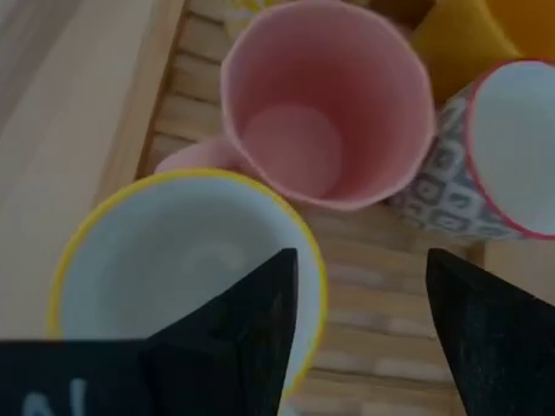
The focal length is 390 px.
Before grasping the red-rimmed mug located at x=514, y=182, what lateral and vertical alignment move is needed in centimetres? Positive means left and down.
[-6.9, -0.6]
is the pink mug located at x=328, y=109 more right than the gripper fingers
No.
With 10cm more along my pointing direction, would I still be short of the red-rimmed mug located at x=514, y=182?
No.
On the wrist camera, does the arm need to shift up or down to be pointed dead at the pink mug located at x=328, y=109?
up
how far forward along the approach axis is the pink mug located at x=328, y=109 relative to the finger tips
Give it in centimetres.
14.3
